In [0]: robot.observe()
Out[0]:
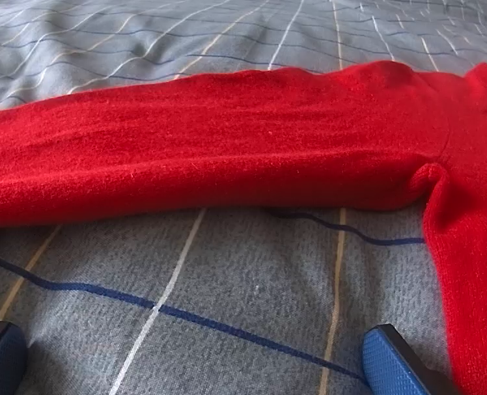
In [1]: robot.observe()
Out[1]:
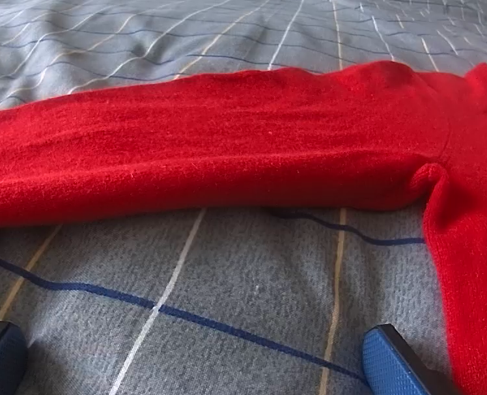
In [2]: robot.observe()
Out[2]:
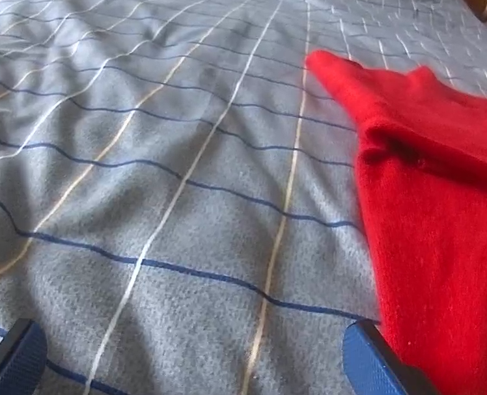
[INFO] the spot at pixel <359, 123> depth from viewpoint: 23.9 cm.
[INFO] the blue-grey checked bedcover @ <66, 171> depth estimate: 17.3 cm.
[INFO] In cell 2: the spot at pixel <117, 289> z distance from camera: 13.1 cm.
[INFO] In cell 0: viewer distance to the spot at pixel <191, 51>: 27.4 cm.
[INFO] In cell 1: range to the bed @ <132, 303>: 9.6 cm.
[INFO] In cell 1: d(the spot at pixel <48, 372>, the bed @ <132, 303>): 2.8 cm.
